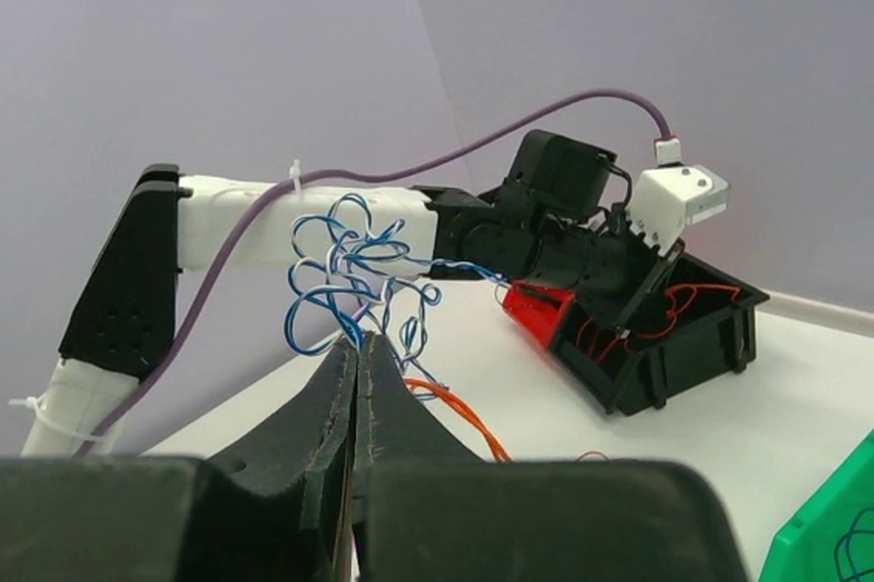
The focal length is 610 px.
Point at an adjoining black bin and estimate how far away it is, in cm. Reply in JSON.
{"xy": [643, 371], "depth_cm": 55.3}
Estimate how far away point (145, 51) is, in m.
0.716
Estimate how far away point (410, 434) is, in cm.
8.6
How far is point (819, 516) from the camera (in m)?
0.362
